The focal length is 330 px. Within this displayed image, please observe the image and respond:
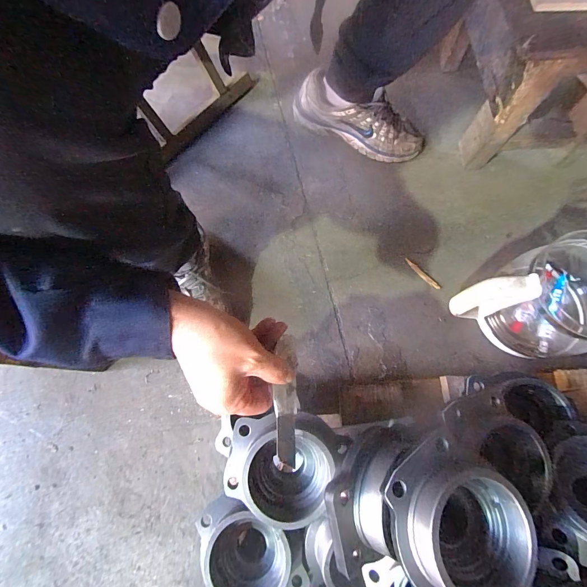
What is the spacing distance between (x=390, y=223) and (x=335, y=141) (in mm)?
216

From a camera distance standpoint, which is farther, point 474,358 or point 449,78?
point 449,78

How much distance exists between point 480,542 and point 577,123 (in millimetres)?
719

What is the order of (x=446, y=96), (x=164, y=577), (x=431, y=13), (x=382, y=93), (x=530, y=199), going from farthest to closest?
(x=446, y=96) > (x=530, y=199) > (x=382, y=93) > (x=164, y=577) > (x=431, y=13)

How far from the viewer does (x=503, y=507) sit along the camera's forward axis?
0.248m

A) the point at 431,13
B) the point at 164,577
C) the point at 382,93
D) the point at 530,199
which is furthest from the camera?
the point at 530,199

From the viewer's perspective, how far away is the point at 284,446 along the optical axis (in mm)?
282

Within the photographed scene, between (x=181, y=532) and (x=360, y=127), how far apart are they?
743 millimetres

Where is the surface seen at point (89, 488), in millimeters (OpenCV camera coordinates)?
(-319, 305, 514)

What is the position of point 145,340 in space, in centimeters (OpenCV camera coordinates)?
(-11.3, 3.6, 25.0)

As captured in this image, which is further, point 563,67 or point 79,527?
point 79,527

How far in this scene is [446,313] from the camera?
58.1cm

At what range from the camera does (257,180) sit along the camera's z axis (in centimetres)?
68.2

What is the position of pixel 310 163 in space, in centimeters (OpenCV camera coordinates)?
(3.4, -27.1, 68.5)

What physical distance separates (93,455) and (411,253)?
0.646 metres

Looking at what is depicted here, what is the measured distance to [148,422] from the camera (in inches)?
21.17

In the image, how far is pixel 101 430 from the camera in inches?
21.30

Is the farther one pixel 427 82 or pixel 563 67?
pixel 427 82

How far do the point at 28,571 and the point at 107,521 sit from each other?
0.126m

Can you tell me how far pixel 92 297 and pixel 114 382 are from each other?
16.17 inches

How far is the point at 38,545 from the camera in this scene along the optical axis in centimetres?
49.2

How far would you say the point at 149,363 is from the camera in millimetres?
570

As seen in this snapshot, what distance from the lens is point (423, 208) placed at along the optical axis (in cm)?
65.4
